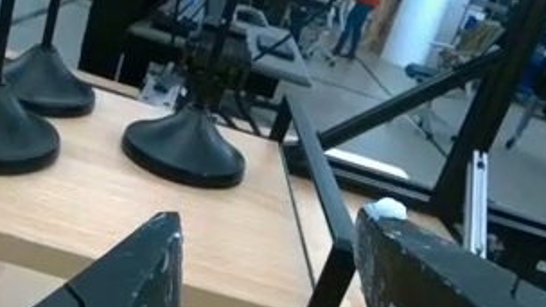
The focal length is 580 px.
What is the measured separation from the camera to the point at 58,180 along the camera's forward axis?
0.25 meters

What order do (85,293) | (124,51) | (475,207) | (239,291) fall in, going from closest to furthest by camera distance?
(85,293) → (239,291) → (475,207) → (124,51)

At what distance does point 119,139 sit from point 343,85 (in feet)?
13.35

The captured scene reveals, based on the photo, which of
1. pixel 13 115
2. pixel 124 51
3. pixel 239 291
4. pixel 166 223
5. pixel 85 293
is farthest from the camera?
pixel 124 51

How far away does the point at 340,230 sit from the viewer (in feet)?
0.70

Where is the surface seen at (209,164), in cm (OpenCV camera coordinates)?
(-3.3, 0.5, 29.4)

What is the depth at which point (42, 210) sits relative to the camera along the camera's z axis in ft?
0.73

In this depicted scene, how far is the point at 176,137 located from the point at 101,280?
22.9 cm

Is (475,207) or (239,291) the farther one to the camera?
(475,207)

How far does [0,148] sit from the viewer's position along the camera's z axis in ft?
0.78

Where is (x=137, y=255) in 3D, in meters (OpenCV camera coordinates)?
(-0.020, 0.015, 0.083)

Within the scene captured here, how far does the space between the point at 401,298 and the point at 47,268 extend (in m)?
0.15

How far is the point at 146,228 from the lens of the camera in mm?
96

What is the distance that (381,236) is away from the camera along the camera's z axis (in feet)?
0.32

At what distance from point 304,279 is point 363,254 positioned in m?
0.14

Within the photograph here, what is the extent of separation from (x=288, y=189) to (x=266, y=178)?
14 mm

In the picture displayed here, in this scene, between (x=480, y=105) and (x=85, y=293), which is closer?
(x=85, y=293)

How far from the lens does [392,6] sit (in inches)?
175.27

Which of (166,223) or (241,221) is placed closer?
(166,223)

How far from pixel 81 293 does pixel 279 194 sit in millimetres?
247

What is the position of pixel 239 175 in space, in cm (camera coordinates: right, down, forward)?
(-1.8, 1.1, 30.6)

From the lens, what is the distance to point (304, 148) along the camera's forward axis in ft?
0.96

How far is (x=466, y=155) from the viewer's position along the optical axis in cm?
82.9
